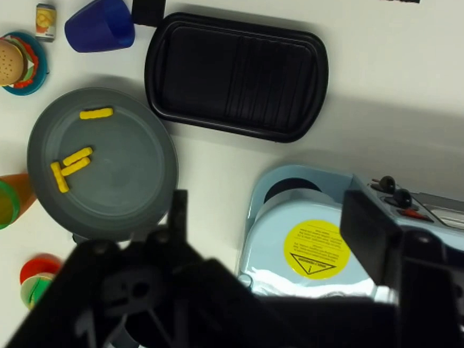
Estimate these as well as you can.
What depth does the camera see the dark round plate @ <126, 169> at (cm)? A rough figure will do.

64 centimetres.

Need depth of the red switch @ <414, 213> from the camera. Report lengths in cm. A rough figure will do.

39 centimetres.

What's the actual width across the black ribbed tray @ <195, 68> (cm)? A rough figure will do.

16 centimetres.

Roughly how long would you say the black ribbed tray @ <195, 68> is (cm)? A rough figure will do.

26 centimetres.

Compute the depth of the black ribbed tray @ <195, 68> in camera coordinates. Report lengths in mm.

576 millimetres.

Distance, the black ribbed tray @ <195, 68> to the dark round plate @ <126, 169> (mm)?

200 millimetres.

